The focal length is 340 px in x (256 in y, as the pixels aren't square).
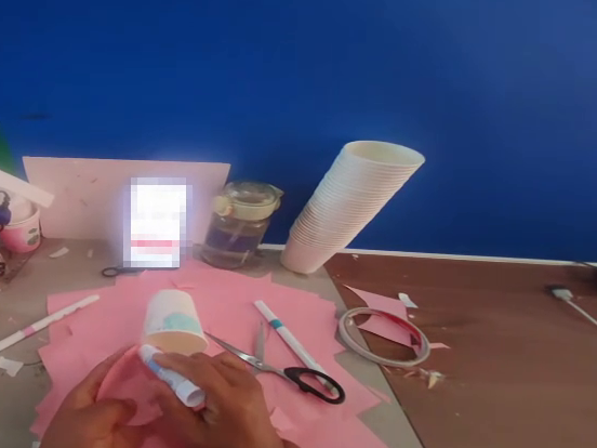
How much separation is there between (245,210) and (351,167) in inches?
4.57

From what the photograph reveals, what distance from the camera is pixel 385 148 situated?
1.380 ft

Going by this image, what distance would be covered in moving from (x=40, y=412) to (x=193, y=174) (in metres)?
0.372

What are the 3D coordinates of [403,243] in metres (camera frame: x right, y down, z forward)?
(0.303, 0.086, 1.409)

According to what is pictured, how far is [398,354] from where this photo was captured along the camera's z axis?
0.472 m

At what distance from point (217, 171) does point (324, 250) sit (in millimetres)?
195

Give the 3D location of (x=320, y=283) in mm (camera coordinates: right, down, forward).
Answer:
(26, 108, 540)

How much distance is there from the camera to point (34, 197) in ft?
1.153

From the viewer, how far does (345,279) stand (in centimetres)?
56.2

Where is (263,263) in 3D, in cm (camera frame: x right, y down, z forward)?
(-4.6, 7.6, 54.8)

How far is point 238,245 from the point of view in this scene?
1.532 feet

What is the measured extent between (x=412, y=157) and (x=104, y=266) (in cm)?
38.2

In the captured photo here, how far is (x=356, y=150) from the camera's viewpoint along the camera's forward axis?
41.8 centimetres

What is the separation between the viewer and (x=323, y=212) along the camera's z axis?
0.455 m

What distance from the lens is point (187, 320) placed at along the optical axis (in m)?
0.337

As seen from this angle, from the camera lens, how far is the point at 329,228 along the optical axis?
0.464 m
